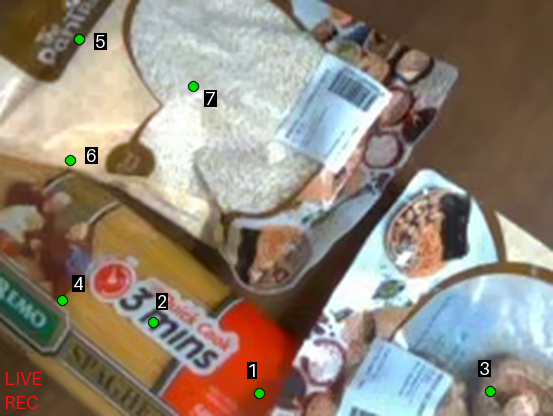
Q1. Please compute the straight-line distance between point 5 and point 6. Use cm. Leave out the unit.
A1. 6.0

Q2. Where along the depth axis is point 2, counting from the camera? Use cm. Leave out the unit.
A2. 36.0

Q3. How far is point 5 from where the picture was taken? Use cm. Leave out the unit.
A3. 39.3

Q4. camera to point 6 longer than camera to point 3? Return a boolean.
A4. true

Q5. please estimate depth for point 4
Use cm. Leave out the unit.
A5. 36.8

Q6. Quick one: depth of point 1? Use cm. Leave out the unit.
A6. 34.6

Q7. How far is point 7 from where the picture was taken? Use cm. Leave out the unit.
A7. 38.2

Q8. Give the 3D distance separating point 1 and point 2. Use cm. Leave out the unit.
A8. 5.9

